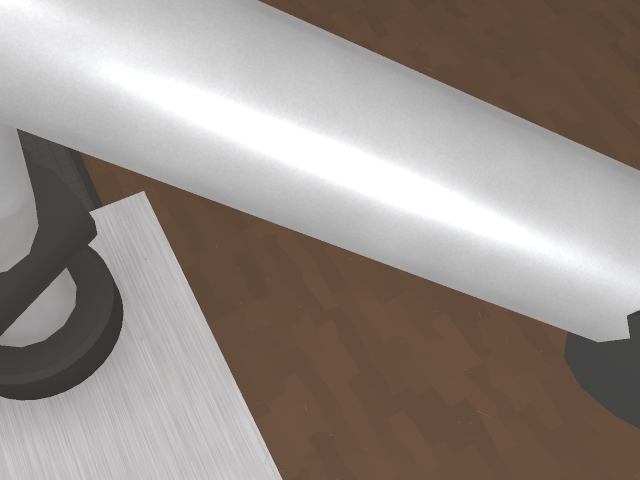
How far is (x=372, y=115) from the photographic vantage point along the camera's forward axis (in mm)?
203

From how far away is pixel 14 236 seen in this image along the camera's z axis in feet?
1.11

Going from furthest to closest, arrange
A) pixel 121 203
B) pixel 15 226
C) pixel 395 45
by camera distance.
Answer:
pixel 395 45
pixel 121 203
pixel 15 226

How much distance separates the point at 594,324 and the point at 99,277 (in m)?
0.32

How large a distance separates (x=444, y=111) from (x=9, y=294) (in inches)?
10.02

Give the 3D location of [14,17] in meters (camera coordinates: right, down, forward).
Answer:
(-0.076, -0.055, 0.179)

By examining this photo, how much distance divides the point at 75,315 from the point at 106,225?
0.10 metres

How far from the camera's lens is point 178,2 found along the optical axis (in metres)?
0.19

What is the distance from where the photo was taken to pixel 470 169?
210 millimetres

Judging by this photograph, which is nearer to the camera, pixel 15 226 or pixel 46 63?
pixel 46 63

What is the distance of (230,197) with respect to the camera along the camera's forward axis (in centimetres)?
21.4

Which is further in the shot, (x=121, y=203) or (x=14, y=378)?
(x=121, y=203)

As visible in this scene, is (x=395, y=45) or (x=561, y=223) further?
(x=395, y=45)

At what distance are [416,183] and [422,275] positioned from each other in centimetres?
4.0

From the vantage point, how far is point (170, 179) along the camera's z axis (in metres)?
0.21

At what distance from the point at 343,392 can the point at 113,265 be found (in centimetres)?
81.0

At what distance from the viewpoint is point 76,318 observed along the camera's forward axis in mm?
439

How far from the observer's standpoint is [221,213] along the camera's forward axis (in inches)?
56.86

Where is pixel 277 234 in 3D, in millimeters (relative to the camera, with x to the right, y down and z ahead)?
(-84, -11, 1419)

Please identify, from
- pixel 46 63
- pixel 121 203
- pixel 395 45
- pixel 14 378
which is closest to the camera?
pixel 46 63

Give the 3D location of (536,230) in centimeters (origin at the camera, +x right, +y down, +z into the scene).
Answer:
(6.5, -0.3, 21.7)

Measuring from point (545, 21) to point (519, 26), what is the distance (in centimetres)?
6.9

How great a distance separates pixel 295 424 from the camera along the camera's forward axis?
1.22m
